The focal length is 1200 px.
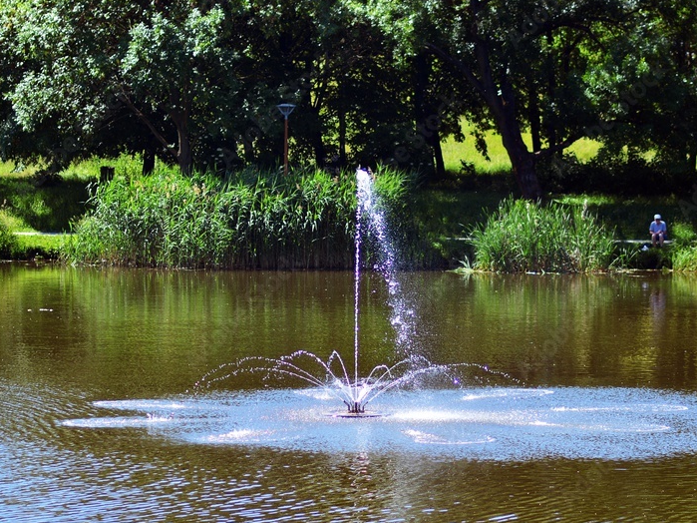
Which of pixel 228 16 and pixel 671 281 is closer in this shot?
pixel 671 281

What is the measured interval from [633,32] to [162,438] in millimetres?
25059

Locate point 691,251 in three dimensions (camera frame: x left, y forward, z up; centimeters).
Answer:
(-796, 2788, 24)

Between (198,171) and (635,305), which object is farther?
(198,171)

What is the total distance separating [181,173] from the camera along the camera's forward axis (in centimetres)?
2976

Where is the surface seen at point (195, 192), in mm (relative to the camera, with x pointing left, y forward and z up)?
(3407, 26710, 1548)

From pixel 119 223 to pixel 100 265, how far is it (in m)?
1.12

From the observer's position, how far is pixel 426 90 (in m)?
39.4

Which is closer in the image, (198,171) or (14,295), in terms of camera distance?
(14,295)

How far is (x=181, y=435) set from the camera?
9.95 meters

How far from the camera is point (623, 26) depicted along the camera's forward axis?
33151 millimetres

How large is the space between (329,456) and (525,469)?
1509mm

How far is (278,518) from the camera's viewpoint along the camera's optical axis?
772 centimetres

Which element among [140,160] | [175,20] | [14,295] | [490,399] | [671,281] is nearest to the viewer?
[490,399]

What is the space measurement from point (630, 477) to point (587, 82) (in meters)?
25.2

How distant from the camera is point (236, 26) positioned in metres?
34.5

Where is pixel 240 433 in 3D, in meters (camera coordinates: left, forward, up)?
(0.91, 10.08, -1.45)

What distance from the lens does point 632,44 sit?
31652mm

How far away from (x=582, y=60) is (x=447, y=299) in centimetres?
2185

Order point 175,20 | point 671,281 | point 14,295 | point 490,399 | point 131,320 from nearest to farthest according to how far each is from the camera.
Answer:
point 490,399
point 131,320
point 14,295
point 671,281
point 175,20

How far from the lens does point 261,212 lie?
87.0 ft

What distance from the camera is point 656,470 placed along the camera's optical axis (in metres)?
8.97

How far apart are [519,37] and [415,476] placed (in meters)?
26.6
